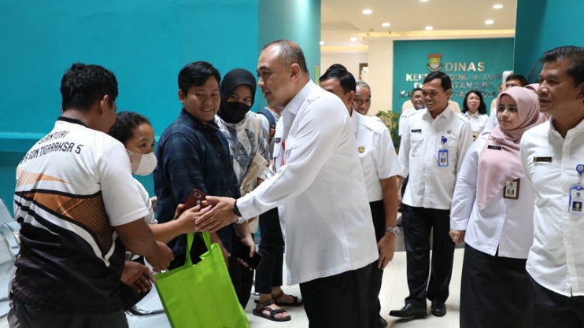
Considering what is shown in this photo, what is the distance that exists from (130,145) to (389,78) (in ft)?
42.3

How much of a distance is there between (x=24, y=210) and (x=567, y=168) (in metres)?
1.81

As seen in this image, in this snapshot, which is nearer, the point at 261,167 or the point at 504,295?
the point at 504,295

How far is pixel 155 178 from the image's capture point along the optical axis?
7.94 ft

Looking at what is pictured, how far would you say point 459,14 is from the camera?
11.4 meters

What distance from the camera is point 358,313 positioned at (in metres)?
1.91

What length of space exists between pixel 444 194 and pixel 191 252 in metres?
1.98

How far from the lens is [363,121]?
301 centimetres

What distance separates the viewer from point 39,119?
5.56 meters

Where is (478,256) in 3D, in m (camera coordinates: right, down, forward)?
(0.93, 0.46, 2.51)

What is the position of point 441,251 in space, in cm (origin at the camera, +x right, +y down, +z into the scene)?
(108, 63, 363)

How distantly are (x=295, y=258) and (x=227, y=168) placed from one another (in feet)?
2.36

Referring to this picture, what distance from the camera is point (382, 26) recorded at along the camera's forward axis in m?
13.0

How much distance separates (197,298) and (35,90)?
4.59 meters

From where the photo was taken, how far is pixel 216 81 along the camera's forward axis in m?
2.43

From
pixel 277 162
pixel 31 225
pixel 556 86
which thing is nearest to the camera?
pixel 31 225

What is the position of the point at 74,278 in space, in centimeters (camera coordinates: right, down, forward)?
(-65, 34, 152)

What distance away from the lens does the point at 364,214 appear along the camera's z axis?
195 centimetres

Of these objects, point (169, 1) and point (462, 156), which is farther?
point (169, 1)

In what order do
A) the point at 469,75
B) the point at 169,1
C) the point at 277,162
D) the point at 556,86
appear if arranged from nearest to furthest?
the point at 556,86 → the point at 277,162 → the point at 169,1 → the point at 469,75

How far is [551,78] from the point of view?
183 centimetres

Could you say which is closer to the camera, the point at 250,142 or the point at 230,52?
the point at 250,142

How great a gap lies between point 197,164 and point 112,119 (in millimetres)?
621
